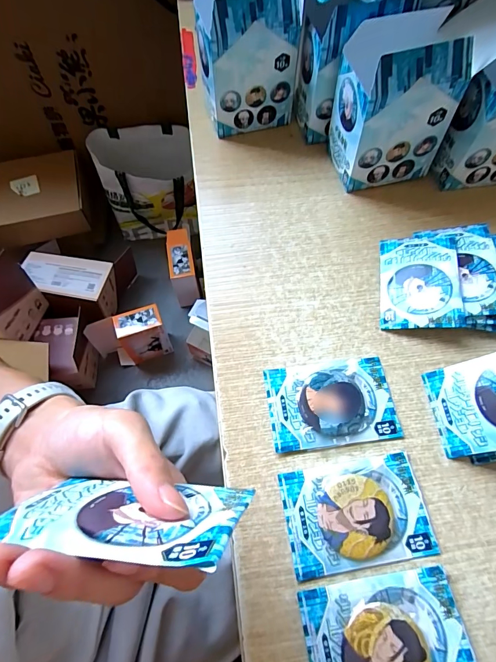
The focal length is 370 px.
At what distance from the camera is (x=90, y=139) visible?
1109 mm

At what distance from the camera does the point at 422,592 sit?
0.847 feet

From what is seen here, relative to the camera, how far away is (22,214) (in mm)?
1070

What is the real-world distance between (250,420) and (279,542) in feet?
0.294

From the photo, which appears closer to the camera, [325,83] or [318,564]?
[318,564]

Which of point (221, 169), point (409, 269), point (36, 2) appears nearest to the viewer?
point (409, 269)

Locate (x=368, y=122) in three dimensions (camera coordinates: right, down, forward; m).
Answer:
(0.111, -0.192, 0.336)

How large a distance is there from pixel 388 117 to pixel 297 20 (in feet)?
0.480

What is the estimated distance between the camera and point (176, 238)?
111.3 centimetres

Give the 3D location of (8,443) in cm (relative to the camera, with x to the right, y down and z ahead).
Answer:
(-14.8, 6.9, 23.2)

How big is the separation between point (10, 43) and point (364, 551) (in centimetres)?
140.9

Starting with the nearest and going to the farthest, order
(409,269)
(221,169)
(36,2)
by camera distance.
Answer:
(409,269)
(221,169)
(36,2)

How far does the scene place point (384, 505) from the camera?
0.277 m

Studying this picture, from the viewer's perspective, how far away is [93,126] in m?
1.159

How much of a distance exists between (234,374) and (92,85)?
1.158 m

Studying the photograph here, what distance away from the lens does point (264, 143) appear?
45.8 centimetres

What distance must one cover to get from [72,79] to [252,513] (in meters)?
1.277

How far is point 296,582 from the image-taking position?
0.872ft

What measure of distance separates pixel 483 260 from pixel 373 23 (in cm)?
23.4

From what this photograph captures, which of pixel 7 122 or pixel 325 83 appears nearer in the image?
pixel 325 83

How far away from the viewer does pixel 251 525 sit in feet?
0.920

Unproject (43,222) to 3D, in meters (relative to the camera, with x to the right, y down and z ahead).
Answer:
(-0.595, -0.318, 1.072)
